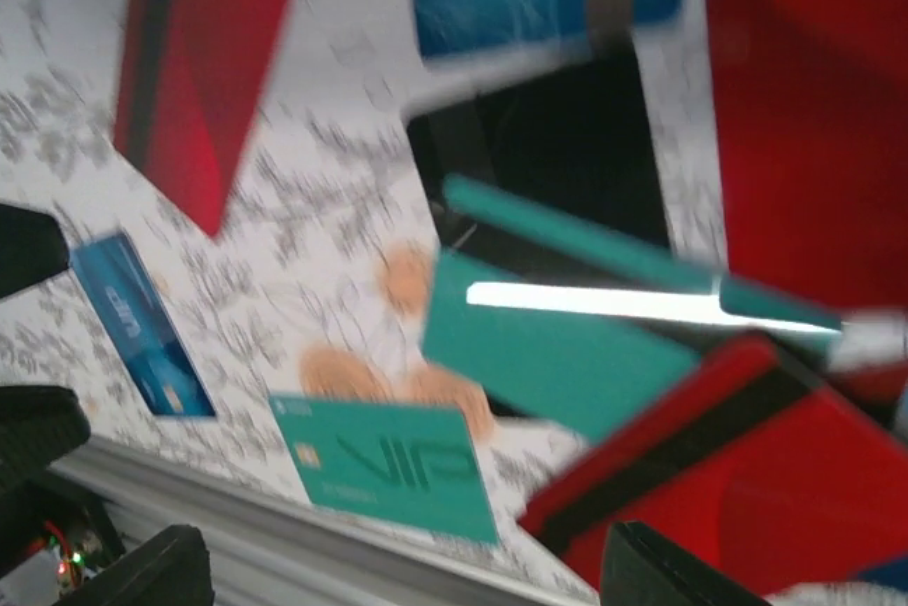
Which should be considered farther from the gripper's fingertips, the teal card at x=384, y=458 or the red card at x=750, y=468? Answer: The teal card.
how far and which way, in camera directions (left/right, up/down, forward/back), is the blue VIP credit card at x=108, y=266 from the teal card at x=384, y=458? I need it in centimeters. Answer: Left: 11.4 cm, up: 7.1 cm and forward: 3.9 cm.
